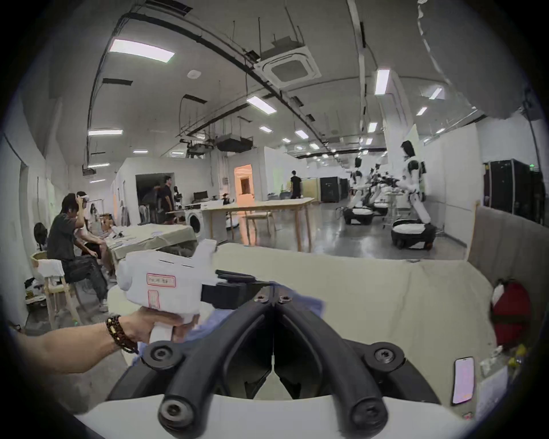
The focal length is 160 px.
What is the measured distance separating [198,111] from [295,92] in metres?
4.451

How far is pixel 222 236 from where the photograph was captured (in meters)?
3.074

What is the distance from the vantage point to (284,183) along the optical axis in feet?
27.261

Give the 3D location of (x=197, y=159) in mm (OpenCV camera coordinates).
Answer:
(-3905, -3070, 7257)

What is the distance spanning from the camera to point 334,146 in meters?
8.273

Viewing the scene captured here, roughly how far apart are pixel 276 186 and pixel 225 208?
5.713 meters

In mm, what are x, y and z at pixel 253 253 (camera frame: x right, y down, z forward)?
(-162, 262, 1216)

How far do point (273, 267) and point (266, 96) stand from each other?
15.295ft

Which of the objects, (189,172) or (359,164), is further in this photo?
(189,172)

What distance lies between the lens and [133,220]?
4.909 m

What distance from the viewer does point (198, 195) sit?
7.048 m

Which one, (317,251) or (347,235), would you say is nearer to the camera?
(317,251)

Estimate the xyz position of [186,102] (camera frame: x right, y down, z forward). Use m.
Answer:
(-3.696, -4.925, 4.977)

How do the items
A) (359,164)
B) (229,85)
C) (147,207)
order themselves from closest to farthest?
(359,164)
(229,85)
(147,207)

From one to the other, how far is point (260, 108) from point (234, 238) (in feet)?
12.164

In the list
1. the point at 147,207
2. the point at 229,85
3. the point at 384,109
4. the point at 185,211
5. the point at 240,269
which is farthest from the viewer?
the point at 147,207

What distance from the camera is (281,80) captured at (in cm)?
254.3

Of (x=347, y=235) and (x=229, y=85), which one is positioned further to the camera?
(x=229, y=85)

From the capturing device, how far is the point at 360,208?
3.472m

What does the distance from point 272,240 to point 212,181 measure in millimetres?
6297

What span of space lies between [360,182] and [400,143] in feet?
9.670

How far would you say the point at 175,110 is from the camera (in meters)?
5.245

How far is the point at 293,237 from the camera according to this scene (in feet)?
10.292
